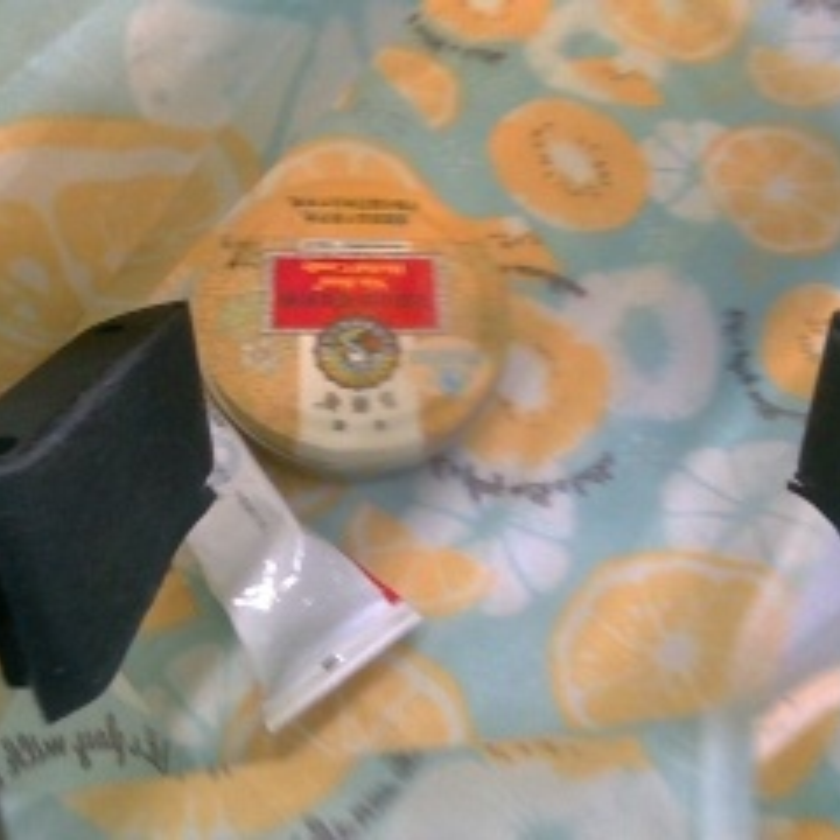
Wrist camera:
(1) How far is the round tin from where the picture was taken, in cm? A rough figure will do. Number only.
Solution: 17
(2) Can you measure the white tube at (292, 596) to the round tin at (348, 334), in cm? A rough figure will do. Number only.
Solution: 6
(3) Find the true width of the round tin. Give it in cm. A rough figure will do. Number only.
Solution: 7
